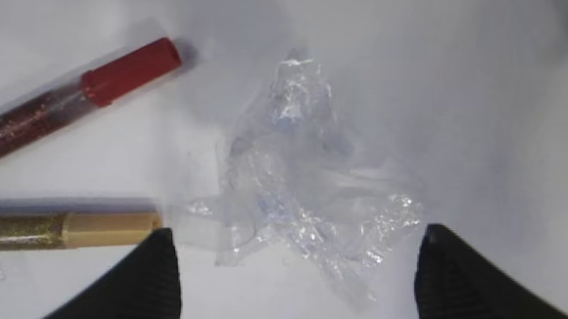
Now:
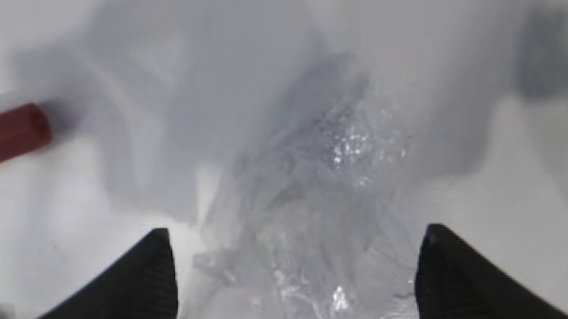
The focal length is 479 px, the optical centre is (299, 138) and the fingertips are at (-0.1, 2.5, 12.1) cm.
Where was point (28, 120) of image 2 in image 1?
[166, 48]
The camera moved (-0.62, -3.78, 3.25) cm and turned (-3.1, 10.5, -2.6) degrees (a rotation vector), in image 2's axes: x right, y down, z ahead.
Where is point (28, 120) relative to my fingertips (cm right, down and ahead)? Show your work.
Match in image 1: (166, 48)
Lens distortion: small
Without the rotation = (166, 48) rotated by (3.1, -10.5, 2.6) degrees = (68, 5)
Disparity in y = 5 - 120 = -115 px
Pixels from centre = 5 - 138 = -133 px
Depth = (focal length × move down - pixels from centre × move ahead) / disparity = (479 × (-3.78) - (-133) × 3.25) / (-115) = (-1810.62 - (-432.25)) / (-115) = -1378.37 / (-115) = 12.0 cm
Right of the camera = (x - centre x) × depth / focal length = (28 - 299) × 12.0 / 479 = -6.8 cm
Down from the camera = (y - centre y) × depth / focal length = (120 - 138) × 12.0 / 479 = -0.5 cm
Offset = (right, down, depth) - fingertips = (-6.8, -0.5, 12.0) - (-0.1, 2.5, 12.1) = (-6.7, -3.0, -0.1) cm
Between the fingers? no
